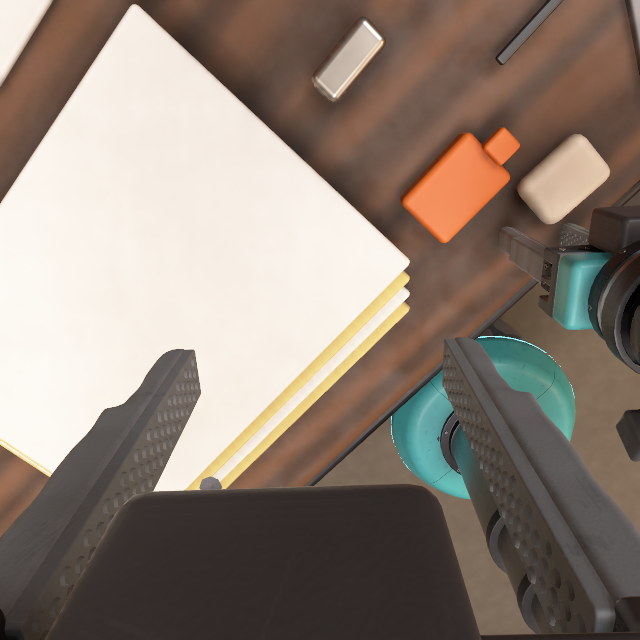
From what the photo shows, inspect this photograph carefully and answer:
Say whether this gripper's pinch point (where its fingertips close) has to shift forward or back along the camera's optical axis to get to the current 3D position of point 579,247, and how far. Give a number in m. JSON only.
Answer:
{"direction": "forward", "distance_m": 0.125}

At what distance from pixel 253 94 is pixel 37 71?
0.160 m

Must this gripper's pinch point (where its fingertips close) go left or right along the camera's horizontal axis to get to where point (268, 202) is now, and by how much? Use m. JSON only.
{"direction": "left", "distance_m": 0.038}

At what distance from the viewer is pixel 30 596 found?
78 millimetres

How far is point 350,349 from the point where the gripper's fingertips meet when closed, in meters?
0.263

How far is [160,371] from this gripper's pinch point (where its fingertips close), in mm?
51

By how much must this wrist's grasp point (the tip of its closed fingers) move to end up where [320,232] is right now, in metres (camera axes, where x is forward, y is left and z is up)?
(0.210, -0.001, 0.081)

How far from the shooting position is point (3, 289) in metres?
0.400

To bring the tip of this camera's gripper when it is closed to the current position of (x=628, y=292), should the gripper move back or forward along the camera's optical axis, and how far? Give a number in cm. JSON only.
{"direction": "forward", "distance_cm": 6.6}

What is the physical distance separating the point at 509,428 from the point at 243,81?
1.123ft

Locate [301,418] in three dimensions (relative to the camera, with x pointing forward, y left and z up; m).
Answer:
(0.471, 0.017, -0.092)

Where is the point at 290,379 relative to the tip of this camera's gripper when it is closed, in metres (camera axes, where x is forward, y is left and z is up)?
(0.254, 0.025, -0.034)

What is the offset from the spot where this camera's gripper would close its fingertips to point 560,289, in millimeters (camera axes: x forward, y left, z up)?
(112, -134, 32)

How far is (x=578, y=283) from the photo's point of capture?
10.52 inches

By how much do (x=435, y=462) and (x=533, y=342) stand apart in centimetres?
52.2

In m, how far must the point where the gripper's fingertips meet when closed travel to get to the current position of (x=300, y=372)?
0.254

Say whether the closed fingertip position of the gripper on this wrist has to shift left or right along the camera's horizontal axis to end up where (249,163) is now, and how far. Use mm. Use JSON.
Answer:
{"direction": "left", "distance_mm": 50}

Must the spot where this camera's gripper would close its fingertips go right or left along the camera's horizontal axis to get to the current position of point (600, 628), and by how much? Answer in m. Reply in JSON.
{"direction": "right", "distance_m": 0.040}

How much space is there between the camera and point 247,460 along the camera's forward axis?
480 millimetres

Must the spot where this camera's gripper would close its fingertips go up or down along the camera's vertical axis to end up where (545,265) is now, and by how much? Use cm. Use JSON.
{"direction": "up", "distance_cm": 4.9}
